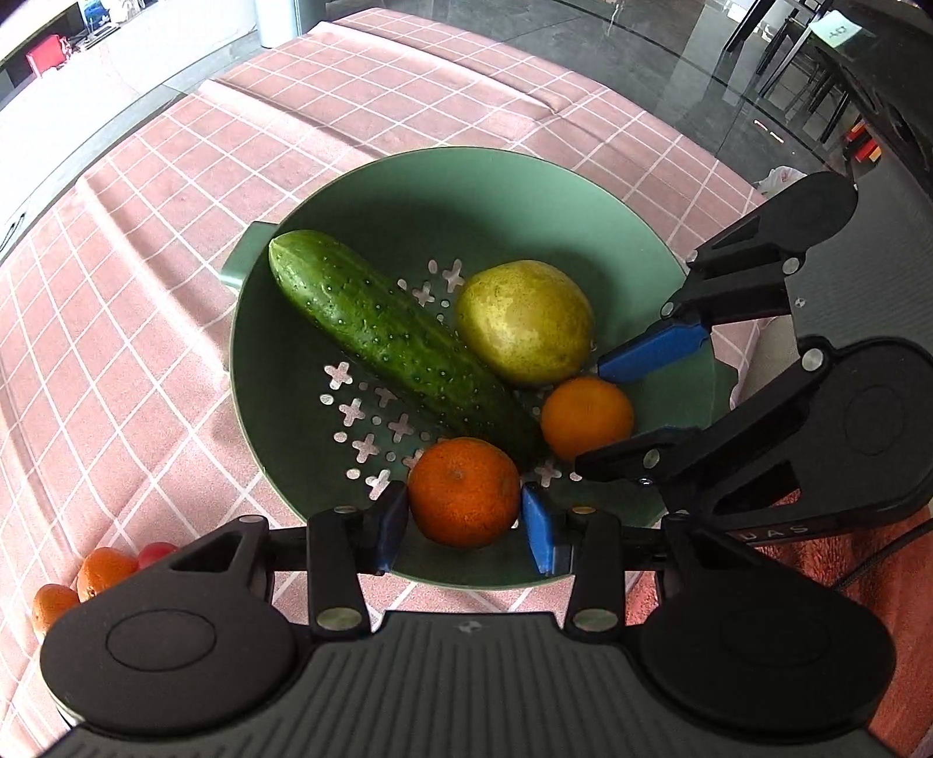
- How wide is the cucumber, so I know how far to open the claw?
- 3.4 centimeters
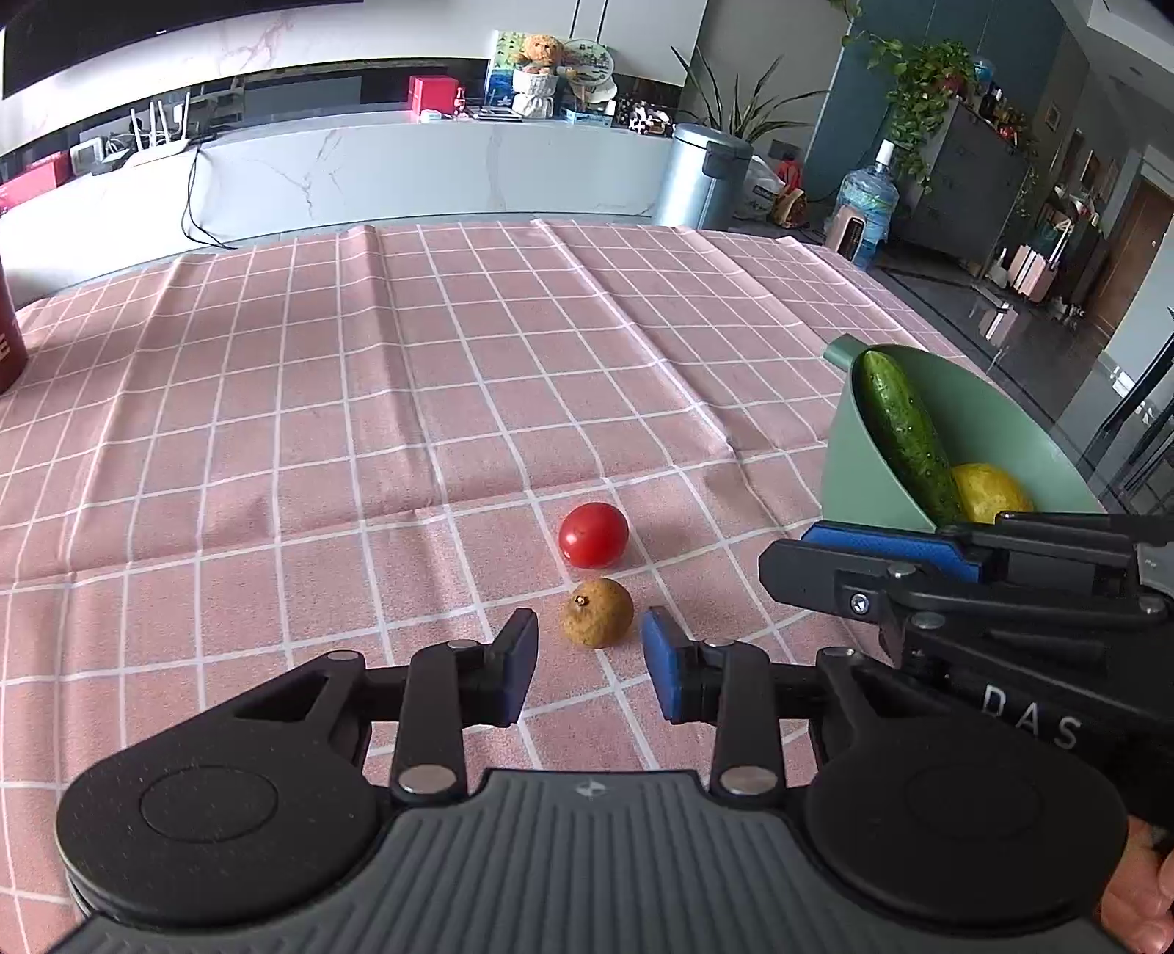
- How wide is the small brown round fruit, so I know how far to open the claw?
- 2.5 centimeters
